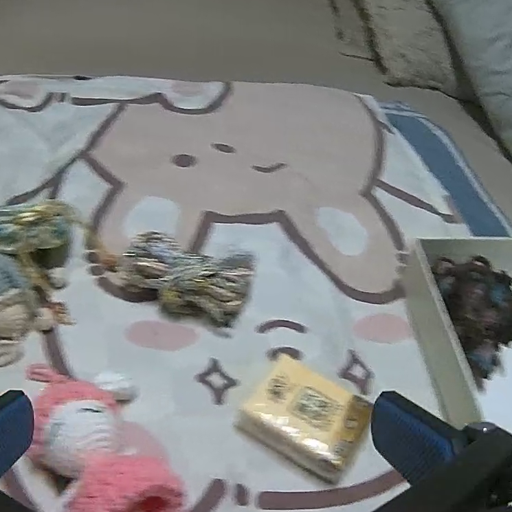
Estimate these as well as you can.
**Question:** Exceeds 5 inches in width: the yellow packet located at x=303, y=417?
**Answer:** No

